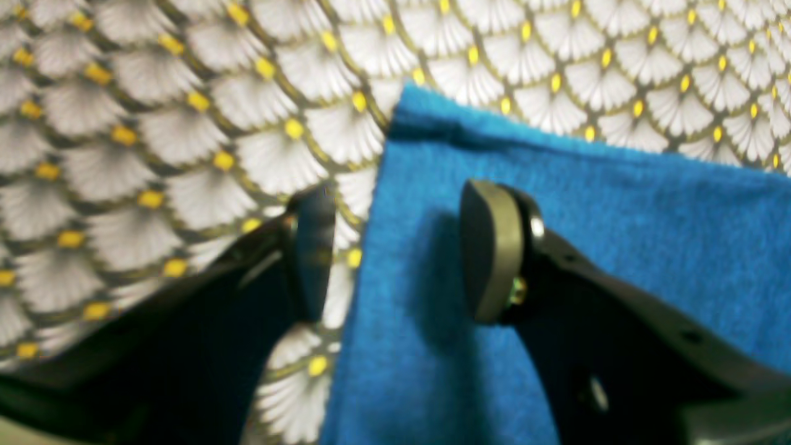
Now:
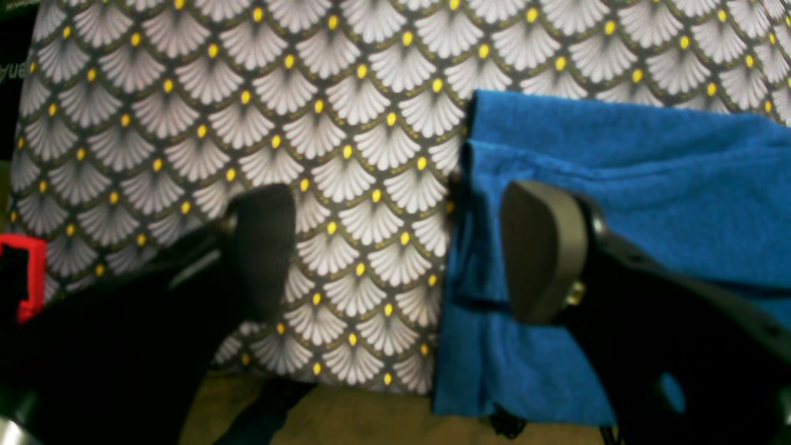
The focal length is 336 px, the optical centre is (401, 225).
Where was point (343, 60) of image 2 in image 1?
out of view
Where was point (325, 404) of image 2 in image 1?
out of view
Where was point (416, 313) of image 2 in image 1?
out of view
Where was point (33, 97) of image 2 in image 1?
out of view
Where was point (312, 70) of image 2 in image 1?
out of view
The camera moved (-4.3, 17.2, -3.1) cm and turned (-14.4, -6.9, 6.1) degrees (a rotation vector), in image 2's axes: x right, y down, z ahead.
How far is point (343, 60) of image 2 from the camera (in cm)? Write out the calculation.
Same point in image 1: out of view, so can't triangulate
Depth by eye ~ 16.8 cm
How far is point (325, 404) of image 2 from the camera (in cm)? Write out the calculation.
Same point in image 1: out of view, so can't triangulate
Depth by eye ~ 104.1 cm
